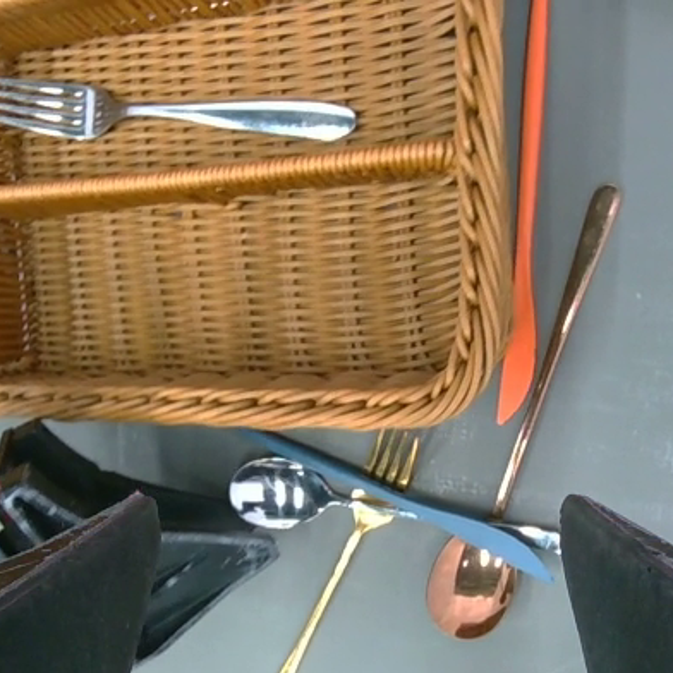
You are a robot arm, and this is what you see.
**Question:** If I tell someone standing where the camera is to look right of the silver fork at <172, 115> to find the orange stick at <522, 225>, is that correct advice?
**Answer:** yes

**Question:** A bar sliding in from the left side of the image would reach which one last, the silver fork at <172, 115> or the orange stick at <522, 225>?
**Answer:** the orange stick

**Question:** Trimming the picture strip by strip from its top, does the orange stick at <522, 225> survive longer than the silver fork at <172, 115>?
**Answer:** yes

